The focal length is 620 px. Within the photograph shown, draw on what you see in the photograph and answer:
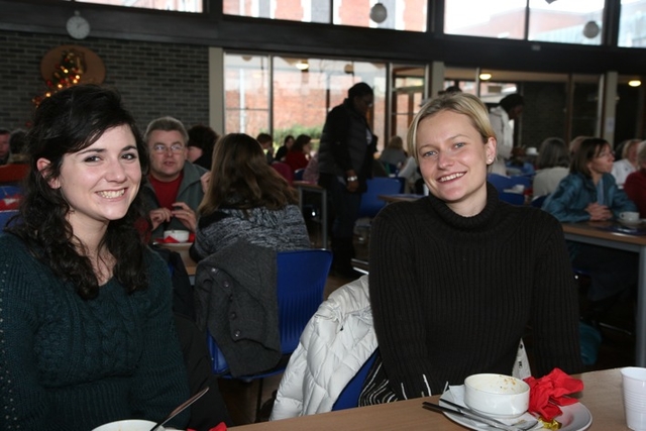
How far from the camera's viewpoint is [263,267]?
2.44 meters

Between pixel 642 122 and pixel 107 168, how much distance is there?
14.8 m

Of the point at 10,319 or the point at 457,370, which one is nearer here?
the point at 10,319

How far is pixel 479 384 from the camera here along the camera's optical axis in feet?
3.98

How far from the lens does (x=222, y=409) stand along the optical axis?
1479 mm

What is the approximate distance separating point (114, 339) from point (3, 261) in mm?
291

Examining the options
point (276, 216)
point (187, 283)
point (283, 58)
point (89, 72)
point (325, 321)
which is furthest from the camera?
point (283, 58)

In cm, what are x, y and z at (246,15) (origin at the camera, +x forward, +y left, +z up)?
(993, 122, 320)

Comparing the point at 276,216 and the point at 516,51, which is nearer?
the point at 276,216

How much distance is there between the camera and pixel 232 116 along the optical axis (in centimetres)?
1026

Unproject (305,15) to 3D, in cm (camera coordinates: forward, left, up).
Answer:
(1042, 30, 336)

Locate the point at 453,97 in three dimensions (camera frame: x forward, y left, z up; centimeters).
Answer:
(183, -39, 35)

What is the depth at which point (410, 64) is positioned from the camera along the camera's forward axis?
37.6 ft

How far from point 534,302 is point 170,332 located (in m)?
1.00

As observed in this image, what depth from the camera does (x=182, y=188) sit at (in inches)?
147

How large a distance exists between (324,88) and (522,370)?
9.59m

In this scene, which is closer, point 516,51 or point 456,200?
point 456,200

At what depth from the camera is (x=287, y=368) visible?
170cm

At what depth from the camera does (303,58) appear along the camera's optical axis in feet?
34.8

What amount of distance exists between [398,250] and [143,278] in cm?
70

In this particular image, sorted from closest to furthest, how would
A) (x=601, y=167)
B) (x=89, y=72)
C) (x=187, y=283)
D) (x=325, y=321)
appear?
(x=325, y=321), (x=187, y=283), (x=601, y=167), (x=89, y=72)

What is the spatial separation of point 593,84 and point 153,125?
1176 centimetres

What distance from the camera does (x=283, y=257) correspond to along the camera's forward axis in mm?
2508
